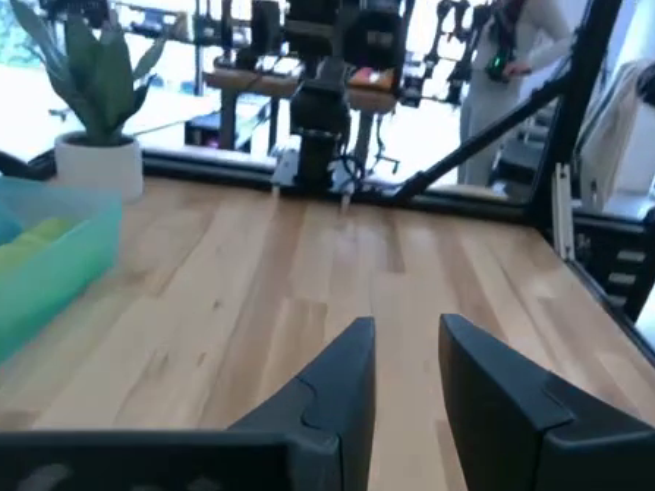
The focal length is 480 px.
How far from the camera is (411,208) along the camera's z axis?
75.8cm

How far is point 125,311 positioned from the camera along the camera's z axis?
16.86 inches

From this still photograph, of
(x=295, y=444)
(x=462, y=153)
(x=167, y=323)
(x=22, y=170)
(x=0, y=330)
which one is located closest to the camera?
(x=295, y=444)

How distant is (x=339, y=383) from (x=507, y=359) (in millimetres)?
30

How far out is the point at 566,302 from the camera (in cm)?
53.7

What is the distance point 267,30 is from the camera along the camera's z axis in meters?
0.490

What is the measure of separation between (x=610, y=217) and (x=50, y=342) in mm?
819

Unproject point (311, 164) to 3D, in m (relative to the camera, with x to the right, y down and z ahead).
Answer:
(-0.023, -0.122, 0.728)

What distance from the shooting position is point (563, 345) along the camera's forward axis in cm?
45.6

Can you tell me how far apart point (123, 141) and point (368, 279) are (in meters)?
0.374

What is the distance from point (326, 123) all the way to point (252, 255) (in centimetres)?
24.1

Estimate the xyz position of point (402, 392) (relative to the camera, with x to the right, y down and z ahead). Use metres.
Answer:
(0.060, 0.117, 0.372)

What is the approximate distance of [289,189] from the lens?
2.399ft

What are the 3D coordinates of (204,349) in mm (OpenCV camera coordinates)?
(-100, 85, 394)

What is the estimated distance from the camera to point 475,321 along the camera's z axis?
1.567ft

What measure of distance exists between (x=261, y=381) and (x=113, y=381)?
0.105 m

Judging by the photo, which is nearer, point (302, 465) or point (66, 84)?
point (302, 465)

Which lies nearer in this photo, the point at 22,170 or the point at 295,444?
the point at 295,444

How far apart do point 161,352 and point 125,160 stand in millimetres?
332

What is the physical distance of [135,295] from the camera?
1.481 ft

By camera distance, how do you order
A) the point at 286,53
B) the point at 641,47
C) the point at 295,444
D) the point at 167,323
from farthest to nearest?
the point at 641,47 > the point at 286,53 > the point at 167,323 > the point at 295,444

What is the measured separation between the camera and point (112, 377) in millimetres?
354

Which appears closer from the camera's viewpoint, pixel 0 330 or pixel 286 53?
pixel 0 330
